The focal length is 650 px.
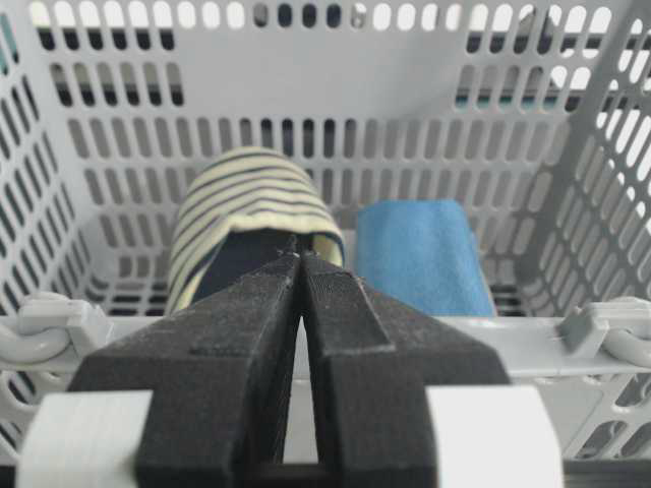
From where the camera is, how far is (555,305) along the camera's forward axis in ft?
1.65

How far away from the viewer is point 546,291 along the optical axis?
20.49 inches

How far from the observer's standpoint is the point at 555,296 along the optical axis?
1.656ft

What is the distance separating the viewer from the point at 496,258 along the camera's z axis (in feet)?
1.80

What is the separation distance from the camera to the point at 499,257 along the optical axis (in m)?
0.55
